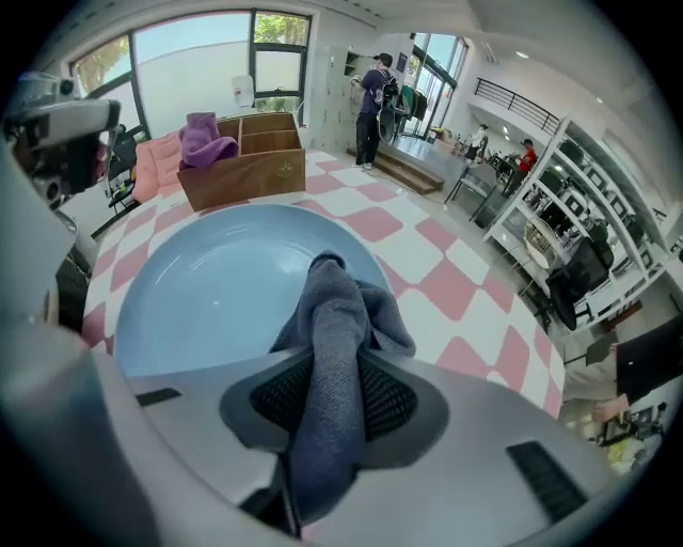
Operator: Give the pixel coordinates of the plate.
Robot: 203,287
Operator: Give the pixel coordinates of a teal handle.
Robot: Not in this picture.
